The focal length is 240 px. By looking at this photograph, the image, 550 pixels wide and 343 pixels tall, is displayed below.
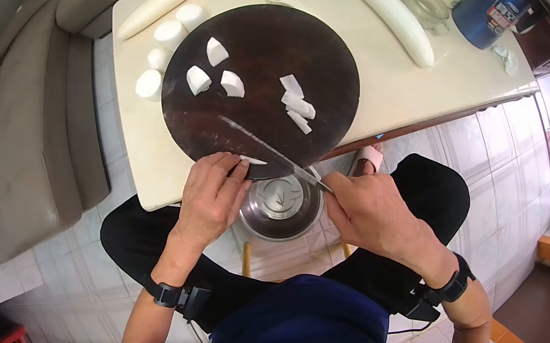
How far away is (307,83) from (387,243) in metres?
0.244

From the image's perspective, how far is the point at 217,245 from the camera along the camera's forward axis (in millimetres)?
807

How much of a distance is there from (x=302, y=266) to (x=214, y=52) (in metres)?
0.760

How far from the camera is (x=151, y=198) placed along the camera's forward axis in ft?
1.247

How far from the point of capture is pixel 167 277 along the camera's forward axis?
0.939ft

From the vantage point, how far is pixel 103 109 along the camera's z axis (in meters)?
0.919

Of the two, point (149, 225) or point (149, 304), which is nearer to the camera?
point (149, 304)

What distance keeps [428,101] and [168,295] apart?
562mm

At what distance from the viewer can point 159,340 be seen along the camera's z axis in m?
0.261

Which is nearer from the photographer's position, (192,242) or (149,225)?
(192,242)

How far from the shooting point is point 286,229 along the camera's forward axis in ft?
2.713

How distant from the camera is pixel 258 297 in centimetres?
38.3

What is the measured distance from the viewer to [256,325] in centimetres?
31.4

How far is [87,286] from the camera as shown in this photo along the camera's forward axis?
89.1cm

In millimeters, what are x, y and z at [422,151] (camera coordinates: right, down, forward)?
(607, -99, 838)

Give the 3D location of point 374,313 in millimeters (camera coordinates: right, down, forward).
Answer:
(177, 236, 327)

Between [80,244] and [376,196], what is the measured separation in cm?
135.4

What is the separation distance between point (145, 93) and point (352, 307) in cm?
50.4

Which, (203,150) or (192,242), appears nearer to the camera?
(192,242)

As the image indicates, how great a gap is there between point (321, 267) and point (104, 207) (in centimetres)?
100.3

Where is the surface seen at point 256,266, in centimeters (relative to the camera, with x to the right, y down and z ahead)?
(-6.9, 36.2, 84.8)
